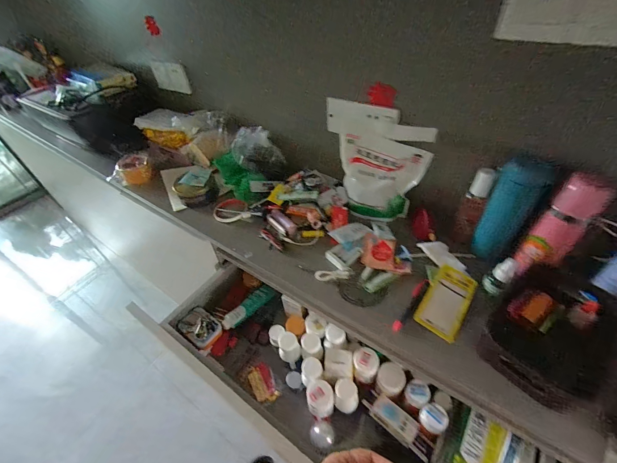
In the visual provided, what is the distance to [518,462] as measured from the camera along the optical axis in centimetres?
46.0

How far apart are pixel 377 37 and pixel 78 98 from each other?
105.5 centimetres

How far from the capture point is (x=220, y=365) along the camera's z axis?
2.153ft

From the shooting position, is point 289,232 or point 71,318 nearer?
point 289,232

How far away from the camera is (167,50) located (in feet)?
2.876

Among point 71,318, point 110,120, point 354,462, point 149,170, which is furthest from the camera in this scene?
point 71,318

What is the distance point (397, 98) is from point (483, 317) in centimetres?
42.9

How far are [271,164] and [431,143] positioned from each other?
41.0 cm

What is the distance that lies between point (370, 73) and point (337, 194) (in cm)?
26.4

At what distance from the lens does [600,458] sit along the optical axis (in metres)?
0.359

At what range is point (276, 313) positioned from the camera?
760 millimetres

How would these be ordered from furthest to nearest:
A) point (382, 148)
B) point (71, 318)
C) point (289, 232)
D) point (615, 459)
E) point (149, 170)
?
point (71, 318) > point (149, 170) > point (289, 232) > point (382, 148) > point (615, 459)

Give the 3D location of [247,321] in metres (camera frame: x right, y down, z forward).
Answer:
(-0.156, 0.228, 0.731)

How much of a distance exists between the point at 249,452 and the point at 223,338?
3.188 feet

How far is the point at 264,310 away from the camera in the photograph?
0.758m

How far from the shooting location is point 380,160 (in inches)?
23.58

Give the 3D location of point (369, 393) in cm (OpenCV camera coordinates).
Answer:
(12.4, 33.0, 58.5)

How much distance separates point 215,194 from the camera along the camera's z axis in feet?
2.552

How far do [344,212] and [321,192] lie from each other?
0.076m

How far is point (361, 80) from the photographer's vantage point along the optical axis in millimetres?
603

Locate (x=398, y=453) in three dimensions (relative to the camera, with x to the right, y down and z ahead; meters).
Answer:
(0.165, 0.408, 0.530)

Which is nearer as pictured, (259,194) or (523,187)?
(523,187)

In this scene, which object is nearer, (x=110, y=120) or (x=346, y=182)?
(x=346, y=182)
